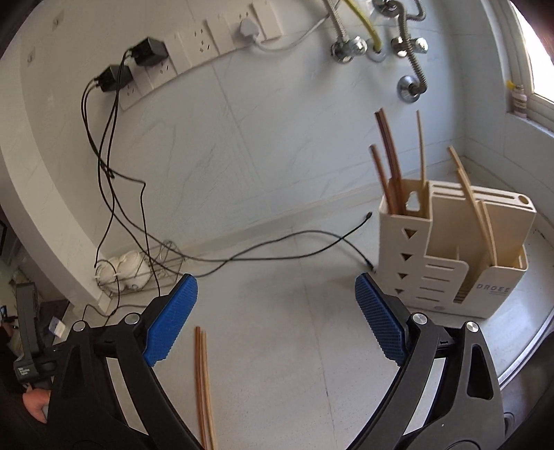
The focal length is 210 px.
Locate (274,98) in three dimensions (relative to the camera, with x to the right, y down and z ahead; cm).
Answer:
(-0.2, -22.1, 34.8)

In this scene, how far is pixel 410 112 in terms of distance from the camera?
0.364 m

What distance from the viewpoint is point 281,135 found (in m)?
0.391

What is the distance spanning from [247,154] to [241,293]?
10.73 inches

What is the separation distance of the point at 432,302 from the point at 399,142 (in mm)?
354

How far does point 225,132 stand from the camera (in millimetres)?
378

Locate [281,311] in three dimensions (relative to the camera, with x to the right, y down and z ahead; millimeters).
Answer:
(11, 155, 335)

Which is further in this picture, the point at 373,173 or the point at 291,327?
the point at 373,173

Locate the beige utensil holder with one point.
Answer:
(447, 256)

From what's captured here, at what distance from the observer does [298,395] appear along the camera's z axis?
0.211 metres

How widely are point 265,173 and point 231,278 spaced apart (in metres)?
0.233

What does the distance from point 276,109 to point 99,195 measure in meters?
0.488

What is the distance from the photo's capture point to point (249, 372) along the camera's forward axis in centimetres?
25.9

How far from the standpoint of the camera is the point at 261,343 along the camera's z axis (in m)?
0.296

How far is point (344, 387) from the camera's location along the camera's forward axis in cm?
20.1

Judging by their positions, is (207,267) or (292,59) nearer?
(292,59)

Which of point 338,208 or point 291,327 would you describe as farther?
point 338,208

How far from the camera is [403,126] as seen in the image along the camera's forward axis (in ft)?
1.263
